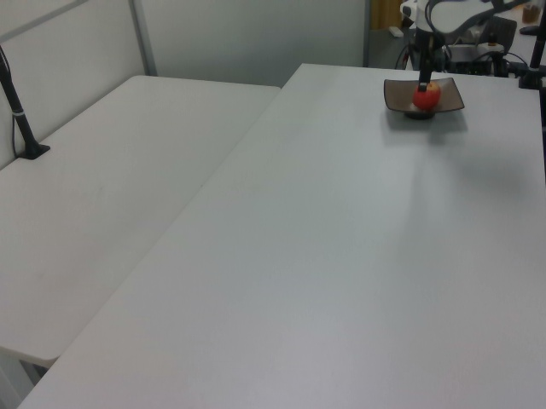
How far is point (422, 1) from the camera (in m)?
1.192
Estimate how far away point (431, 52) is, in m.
1.275
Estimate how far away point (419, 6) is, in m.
1.206
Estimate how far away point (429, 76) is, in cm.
128.7
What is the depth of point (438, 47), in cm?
126.7
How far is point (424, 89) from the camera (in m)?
1.338
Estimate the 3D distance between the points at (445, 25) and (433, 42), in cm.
17.6
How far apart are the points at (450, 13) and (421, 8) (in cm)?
15.5
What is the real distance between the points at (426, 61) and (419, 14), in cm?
11.4
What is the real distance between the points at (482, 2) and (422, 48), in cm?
26.2
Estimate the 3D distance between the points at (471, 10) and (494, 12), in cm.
4.4
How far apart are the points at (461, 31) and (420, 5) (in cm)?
16.4
